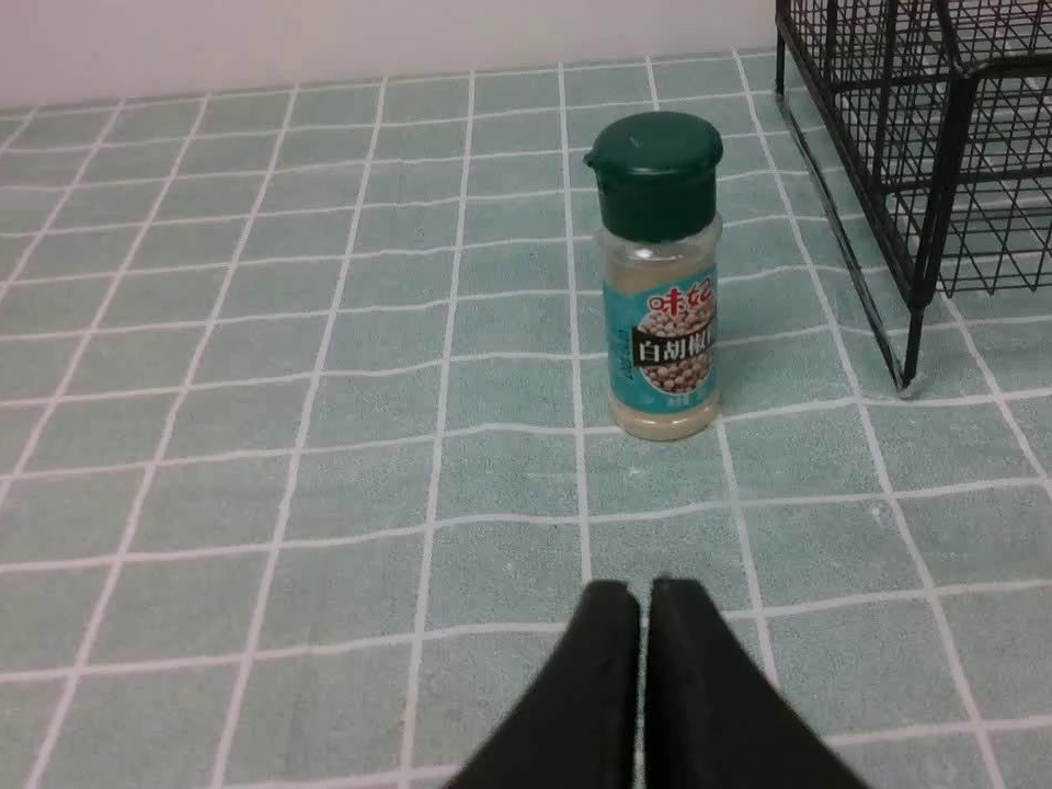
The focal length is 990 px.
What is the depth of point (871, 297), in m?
0.379
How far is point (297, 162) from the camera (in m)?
0.476
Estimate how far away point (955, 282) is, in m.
0.374
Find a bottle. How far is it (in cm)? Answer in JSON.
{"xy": [660, 273], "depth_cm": 28.5}
